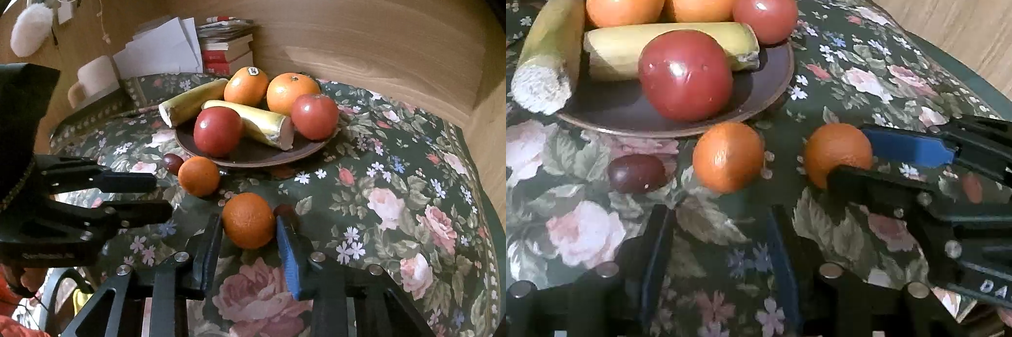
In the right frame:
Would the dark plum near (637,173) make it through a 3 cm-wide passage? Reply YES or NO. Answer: YES
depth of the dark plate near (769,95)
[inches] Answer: 6.9 in.
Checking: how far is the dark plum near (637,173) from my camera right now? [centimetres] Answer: 13.1 cm.
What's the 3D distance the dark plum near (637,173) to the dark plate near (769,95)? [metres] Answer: Somewhere around 0.090 m.
